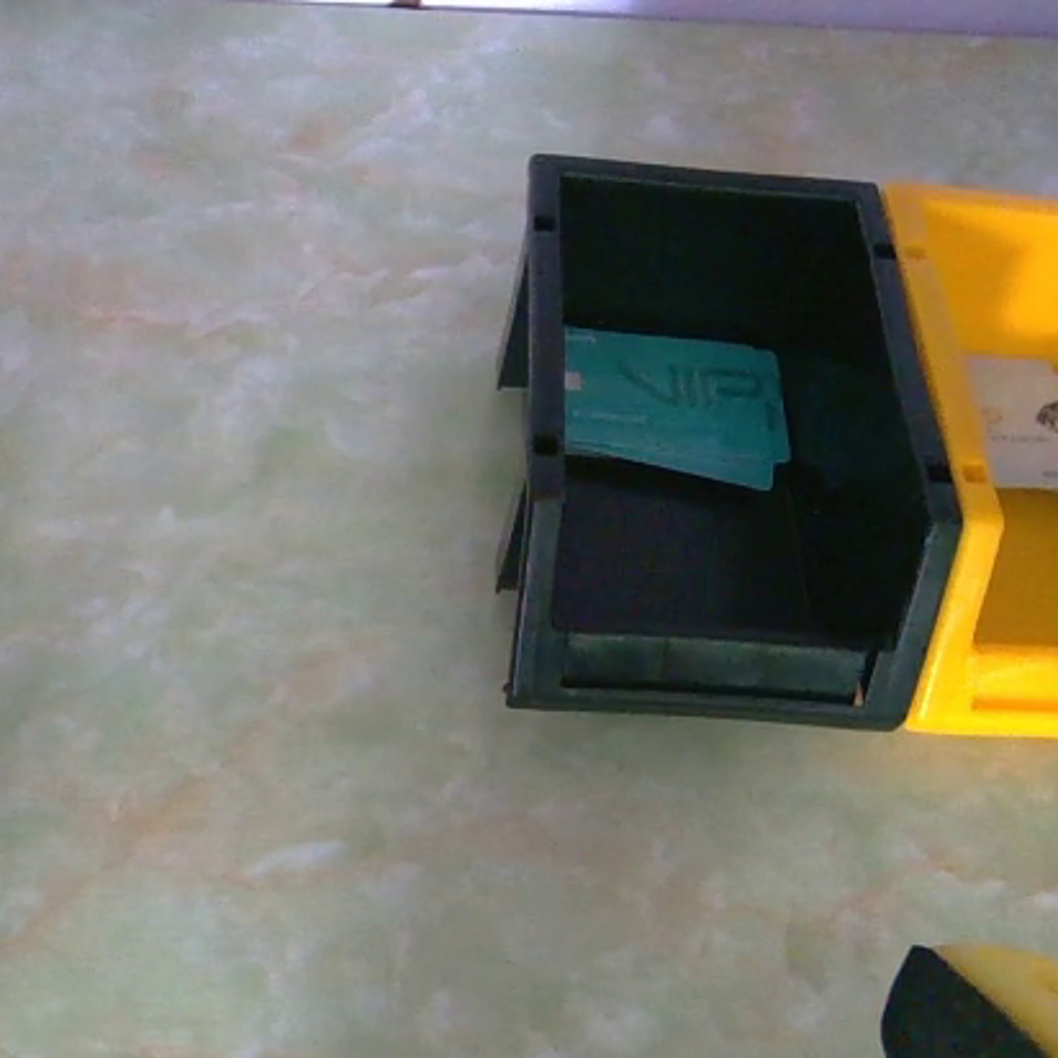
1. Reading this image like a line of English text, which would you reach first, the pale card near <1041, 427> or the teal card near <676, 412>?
the teal card
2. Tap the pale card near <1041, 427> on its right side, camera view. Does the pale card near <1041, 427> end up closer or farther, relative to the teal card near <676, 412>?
closer
